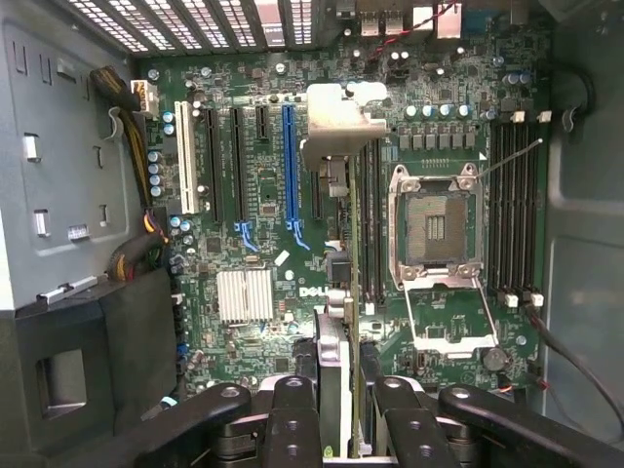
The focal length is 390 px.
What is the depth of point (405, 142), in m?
0.30
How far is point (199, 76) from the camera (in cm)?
30.0
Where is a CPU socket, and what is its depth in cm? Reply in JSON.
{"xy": [434, 210], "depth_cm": 30.9}
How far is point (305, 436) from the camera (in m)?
0.08
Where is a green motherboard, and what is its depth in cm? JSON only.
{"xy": [244, 353], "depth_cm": 32.6}
